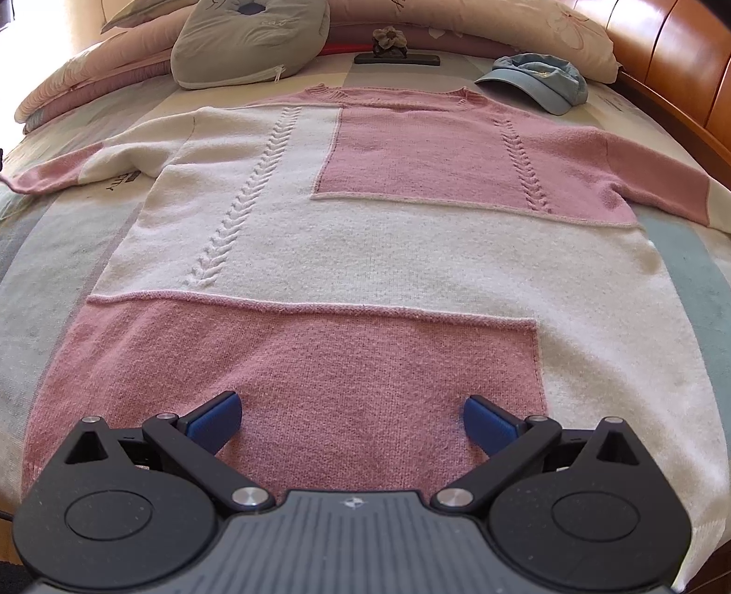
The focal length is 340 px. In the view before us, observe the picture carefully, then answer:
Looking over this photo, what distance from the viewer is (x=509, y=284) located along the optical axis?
0.194 m

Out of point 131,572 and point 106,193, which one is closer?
point 131,572

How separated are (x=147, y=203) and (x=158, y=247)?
2.50 inches

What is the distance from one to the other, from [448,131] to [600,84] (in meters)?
0.775

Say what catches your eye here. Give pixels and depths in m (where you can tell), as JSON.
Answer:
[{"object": "blue cap", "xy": [540, 82], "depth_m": 0.430}, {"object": "grey cushion", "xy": [252, 41], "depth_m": 0.456}, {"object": "sweater", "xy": [389, 256], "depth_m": 0.207}, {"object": "bed", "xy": [21, 256]}, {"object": "wooden headboard", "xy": [681, 71]}]

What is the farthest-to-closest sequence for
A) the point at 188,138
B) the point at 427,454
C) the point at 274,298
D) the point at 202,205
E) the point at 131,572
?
the point at 188,138, the point at 202,205, the point at 274,298, the point at 427,454, the point at 131,572

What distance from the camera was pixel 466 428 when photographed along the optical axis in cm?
13.9

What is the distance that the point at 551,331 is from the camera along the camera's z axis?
17.1 cm

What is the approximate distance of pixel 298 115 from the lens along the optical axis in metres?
0.355

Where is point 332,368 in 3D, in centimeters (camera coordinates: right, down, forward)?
(-1.6, 3.4, 16.2)

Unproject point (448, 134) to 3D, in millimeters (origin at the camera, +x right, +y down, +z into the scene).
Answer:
(84, -166, 319)

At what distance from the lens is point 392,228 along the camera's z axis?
8.79 inches

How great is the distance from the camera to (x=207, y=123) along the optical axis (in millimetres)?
330

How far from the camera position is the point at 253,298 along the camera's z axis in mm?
188

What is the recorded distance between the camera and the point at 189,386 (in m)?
0.156

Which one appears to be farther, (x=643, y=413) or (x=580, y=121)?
(x=580, y=121)

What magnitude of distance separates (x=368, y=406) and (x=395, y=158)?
0.716 feet

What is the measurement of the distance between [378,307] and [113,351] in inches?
6.15
